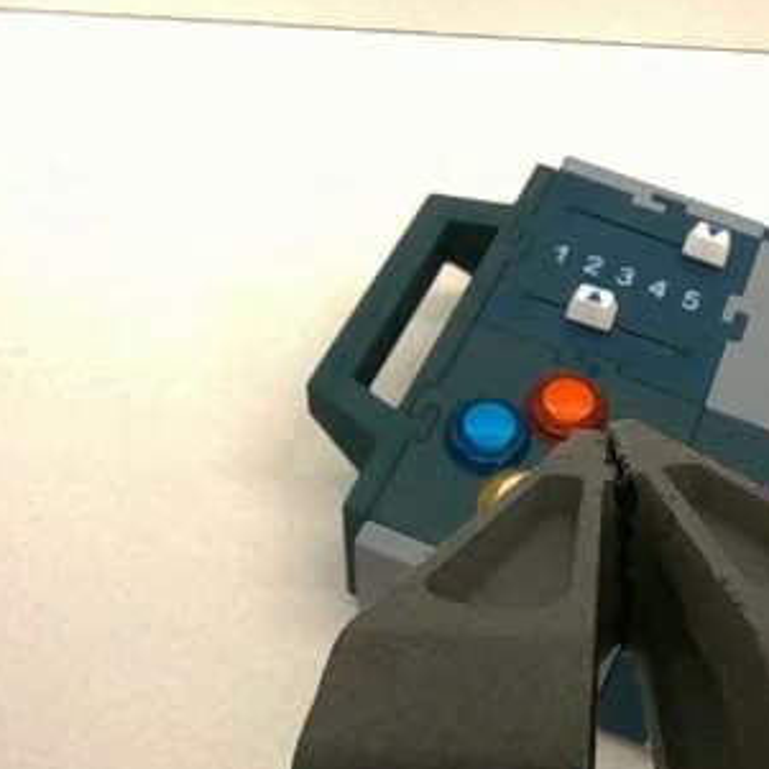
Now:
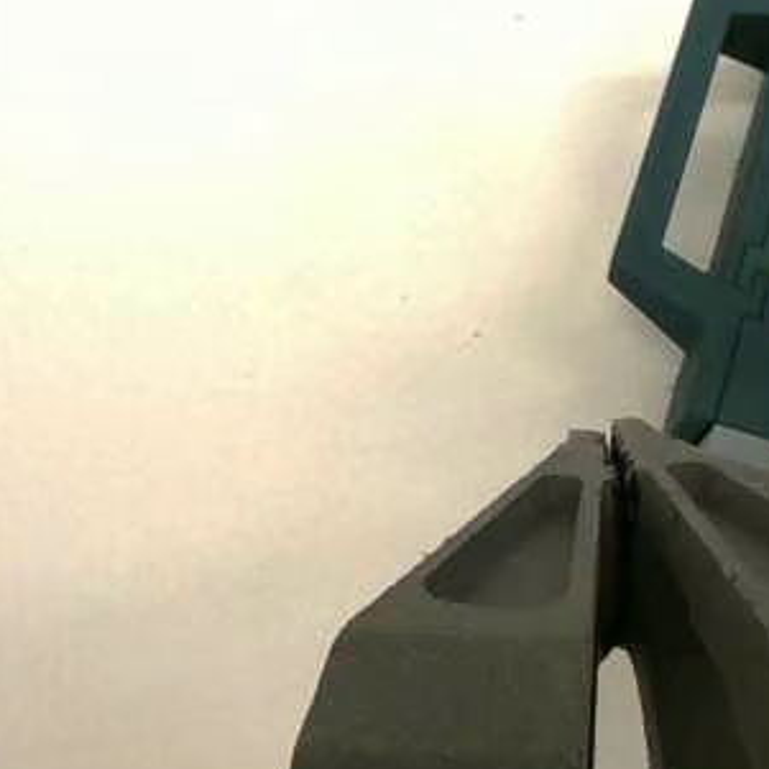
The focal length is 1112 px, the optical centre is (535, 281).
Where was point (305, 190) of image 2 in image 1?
hidden
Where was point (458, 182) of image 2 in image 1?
hidden
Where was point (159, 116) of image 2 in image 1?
[250, 307]
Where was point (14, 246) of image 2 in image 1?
[94, 385]
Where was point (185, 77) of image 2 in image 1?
[279, 283]
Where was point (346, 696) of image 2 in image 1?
on the gripper
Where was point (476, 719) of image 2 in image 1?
on the gripper
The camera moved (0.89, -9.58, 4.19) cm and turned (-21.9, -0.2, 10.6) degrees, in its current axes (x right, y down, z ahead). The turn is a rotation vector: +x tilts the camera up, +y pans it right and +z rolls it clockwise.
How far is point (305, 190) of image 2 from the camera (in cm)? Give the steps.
Match in image 1: hidden, so can't triangulate
Depth by eye ≈ 47.1 cm
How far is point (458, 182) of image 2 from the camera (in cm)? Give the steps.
Match in image 1: hidden, so can't triangulate
Depth by eye ≈ 47.3 cm
